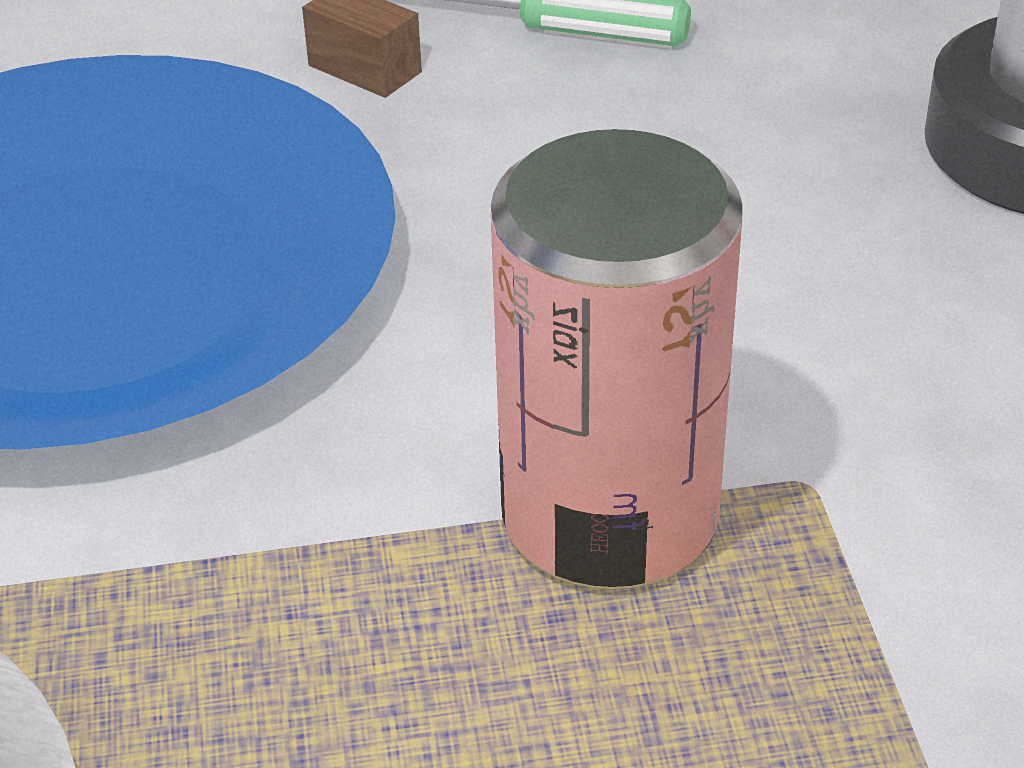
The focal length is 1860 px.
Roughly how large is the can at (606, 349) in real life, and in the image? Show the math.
True size ≈ 13.2 cm
Edges: (589, 586), (622, 129)
Size in the image = √((622 − 589)² + (586 − 129)²) = 458 px
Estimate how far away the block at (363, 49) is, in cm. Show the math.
True size ≈ 4.6 cm
Edges: (307, 49), (419, 49)
Size in the image = 419 − 307 = 112 px
Depth = focal length × true size / size in the image = 1860 × 4.6 / 112 = 76.4 cm
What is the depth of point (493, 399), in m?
0.609
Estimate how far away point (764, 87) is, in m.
0.741
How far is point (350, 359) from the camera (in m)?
0.625
